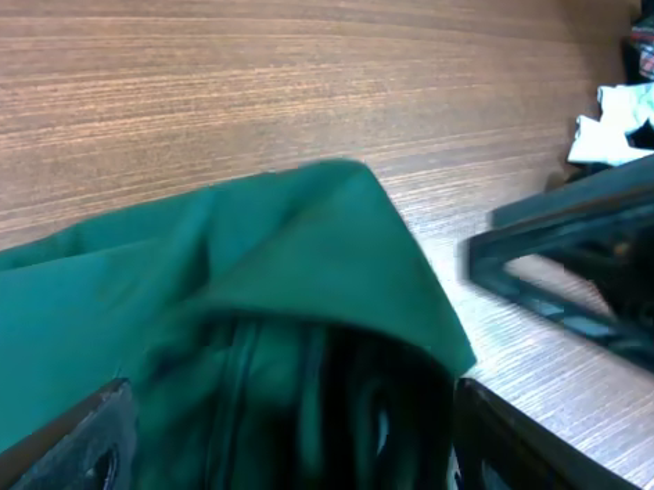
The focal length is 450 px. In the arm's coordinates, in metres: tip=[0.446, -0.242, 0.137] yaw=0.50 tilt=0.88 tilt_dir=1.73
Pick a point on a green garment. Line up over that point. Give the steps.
Green garment: pixel (244, 294)
Going straight down, the gripper lands at: (190, 404)
Error right in the image ≈ 0.021 m
Error up in the image ≈ 0.053 m
Image right, in the arm's axes = (cos(yaw), sin(yaw)) = (cos(0.50), sin(0.50)) = (0.878, 0.479)
Image up, in the arm's axes = (-sin(yaw), cos(yaw)) = (-0.479, 0.878)
Move = error right · image right + error up · image up = 0.021 · (0.878, 0.479) + 0.053 · (-0.479, 0.878) = (-0.007, 0.057) m
Target = tip + move = (0.446, -0.242) + (-0.007, 0.057) = (0.439, -0.185) m
Distance to move = √((-0.007)² + 0.057²) = 0.057 m
Lined up already (within 0.02 m)? 0.057 ≥ 0.02, so no
